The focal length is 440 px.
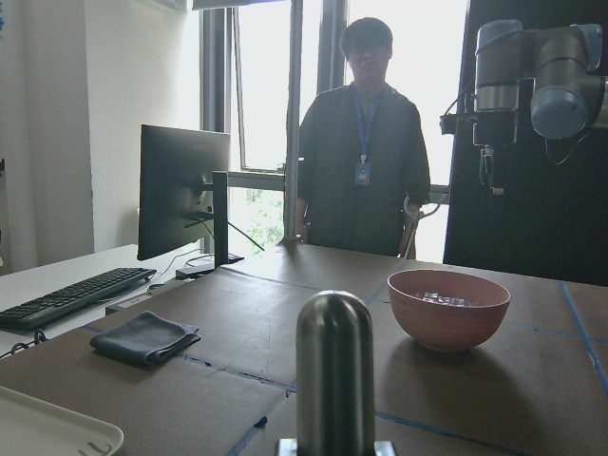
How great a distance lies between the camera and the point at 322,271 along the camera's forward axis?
1.143m

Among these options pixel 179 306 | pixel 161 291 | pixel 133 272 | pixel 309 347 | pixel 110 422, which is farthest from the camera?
pixel 133 272

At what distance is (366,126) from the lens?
1.676 m

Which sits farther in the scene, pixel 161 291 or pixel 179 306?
pixel 161 291

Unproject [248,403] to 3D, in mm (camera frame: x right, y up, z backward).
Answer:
(-70, -216, -551)

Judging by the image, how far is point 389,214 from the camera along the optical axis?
169.9 centimetres

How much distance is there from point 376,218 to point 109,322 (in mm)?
1131

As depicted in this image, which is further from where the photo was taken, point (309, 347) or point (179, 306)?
point (179, 306)

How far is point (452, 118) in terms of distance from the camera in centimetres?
77.8

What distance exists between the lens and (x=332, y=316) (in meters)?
0.119

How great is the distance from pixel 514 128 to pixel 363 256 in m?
0.638

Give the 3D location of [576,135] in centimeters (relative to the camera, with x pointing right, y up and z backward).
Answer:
(41.5, 14.6, -67.4)

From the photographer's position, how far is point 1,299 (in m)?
1.119

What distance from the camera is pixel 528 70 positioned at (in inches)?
28.60

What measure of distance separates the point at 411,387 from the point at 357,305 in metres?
0.534

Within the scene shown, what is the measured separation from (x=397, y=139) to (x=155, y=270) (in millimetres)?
985

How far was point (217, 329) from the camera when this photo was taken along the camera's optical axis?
76.5cm

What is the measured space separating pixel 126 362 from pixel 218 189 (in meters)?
0.699

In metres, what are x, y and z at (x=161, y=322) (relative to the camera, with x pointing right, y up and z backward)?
(-0.239, -0.154, -0.740)

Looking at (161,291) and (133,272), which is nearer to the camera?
(161,291)

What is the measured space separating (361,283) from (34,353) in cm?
67.4

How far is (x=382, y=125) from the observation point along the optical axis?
65.63 inches

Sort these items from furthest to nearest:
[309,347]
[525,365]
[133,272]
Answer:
1. [133,272]
2. [525,365]
3. [309,347]
